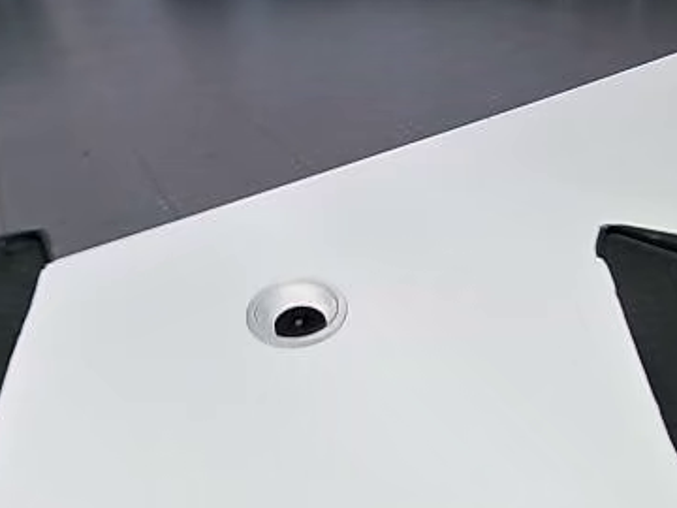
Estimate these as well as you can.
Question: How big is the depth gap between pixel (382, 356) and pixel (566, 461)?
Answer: 6.7 centimeters.

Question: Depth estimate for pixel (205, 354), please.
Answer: 34.5 centimeters.

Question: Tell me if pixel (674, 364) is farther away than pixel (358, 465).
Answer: No.

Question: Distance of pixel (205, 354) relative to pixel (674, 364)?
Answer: 29.8 centimeters.

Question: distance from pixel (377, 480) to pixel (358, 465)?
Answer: 1.2 centimeters.

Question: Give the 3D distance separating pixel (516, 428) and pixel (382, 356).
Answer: 8.3 centimeters.

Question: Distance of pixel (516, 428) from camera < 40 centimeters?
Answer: Yes.

